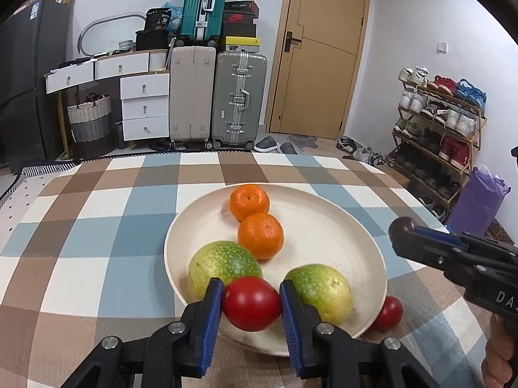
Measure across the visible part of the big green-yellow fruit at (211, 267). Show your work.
Physical span ≈ 5.1 cm
Edge pixels: (188, 276), (251, 254)
Span in the image = √((251 − 188)² + (276 − 254)²) = 67 px
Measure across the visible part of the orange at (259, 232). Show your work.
Physical span ≈ 4.5 cm
Edge pixels: (244, 219), (279, 250)
Span in the image = √((279 − 244)² + (250 − 219)²) = 47 px
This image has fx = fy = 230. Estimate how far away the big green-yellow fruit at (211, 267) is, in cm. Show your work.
Distance from the camera = focal length × physical span ÷ span in the image = 230 × 5.1 ÷ 67 = 17.5 cm
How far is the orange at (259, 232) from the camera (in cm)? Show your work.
Distance from the camera = focal length × physical span ÷ span in the image = 230 × 4.5 ÷ 47 = 22.0 cm
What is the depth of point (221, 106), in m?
1.609
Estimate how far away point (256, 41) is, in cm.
149.9
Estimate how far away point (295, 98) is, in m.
2.270
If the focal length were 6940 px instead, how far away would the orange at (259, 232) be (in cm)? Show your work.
Distance from the camera = focal length × physical span ÷ span in the image = 6940 × 4.5 ÷ 47 = 664.5 cm
